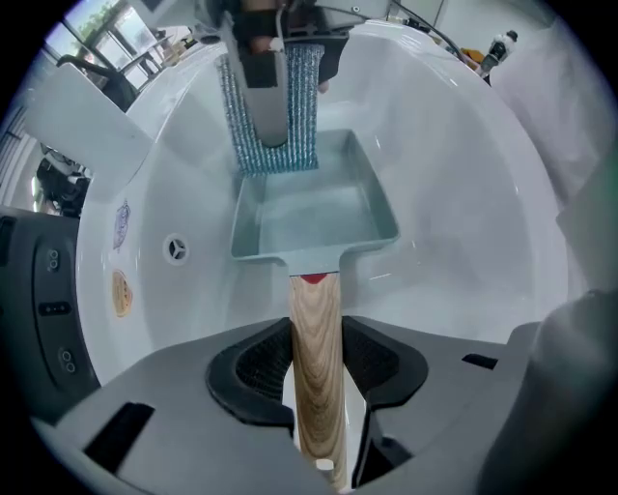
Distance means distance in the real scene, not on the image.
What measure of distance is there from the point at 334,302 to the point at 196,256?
0.13 m

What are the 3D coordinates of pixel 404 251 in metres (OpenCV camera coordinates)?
(0.116, 0.006, 0.169)

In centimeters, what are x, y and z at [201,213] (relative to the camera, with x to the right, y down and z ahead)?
(-11.5, -3.5, 12.8)

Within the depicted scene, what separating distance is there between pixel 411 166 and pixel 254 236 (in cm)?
24.1

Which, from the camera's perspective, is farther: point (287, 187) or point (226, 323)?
point (287, 187)

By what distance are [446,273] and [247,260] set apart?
0.790 ft

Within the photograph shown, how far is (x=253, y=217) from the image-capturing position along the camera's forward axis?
16.7 centimetres

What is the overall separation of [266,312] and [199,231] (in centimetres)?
10.8

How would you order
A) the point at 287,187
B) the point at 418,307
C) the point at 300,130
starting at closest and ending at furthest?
1. the point at 300,130
2. the point at 418,307
3. the point at 287,187

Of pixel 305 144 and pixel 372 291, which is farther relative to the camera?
pixel 372 291

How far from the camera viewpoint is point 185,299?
9.3 centimetres

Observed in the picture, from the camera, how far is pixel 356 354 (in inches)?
2.71

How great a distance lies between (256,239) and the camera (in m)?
0.16

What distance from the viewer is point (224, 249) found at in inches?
5.86

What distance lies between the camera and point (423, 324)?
14.1 centimetres

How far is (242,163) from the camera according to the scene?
0.12 metres

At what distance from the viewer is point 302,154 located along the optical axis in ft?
0.42
